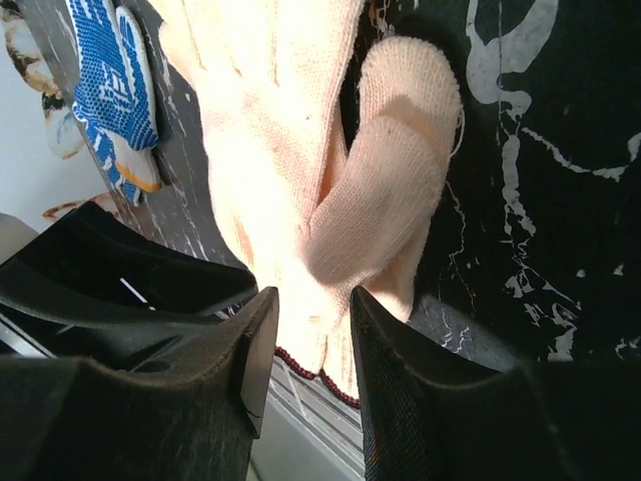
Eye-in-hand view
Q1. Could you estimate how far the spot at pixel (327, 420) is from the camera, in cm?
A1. 29.6 centimetres

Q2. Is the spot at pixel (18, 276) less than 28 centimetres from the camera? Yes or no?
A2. Yes

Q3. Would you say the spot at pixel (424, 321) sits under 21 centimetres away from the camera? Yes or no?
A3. Yes

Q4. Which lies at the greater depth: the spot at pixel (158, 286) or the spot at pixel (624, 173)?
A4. The spot at pixel (158, 286)

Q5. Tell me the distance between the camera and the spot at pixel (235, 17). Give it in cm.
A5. 13.3 centimetres

